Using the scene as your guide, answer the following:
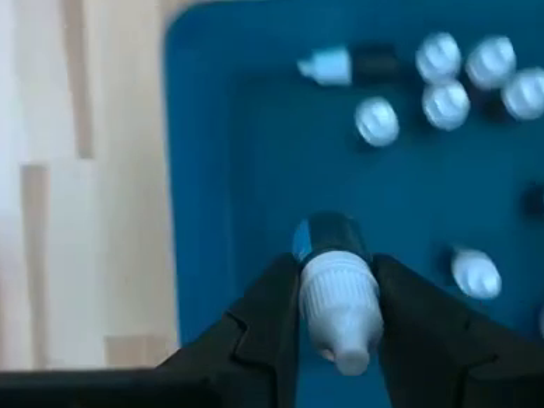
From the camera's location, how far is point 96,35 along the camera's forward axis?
26.6 cm

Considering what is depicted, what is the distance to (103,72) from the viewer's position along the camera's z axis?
266 millimetres

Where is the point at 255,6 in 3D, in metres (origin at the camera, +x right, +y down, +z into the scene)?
(-0.007, -0.084, 0.191)

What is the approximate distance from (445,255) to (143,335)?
6.82 inches

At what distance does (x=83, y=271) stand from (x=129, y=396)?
0.826 feet

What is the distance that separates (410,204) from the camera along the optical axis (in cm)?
24.2

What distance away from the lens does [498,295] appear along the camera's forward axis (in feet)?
0.787

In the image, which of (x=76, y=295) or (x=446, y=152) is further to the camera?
(x=76, y=295)

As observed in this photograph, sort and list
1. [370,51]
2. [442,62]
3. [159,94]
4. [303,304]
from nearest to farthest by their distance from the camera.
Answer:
[303,304] < [442,62] < [370,51] < [159,94]

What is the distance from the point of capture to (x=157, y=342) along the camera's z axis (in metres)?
0.261

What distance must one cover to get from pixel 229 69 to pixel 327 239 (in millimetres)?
160

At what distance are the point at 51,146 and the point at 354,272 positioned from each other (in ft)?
0.767

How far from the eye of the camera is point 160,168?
26.2 cm

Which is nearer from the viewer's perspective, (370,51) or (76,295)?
(370,51)

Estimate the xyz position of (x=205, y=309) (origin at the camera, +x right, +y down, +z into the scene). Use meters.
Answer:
(-0.031, 0.049, 0.214)

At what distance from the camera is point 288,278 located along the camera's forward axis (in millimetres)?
91

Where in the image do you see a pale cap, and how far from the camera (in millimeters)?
[337,296], 88 millimeters

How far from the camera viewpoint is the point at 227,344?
6.5cm
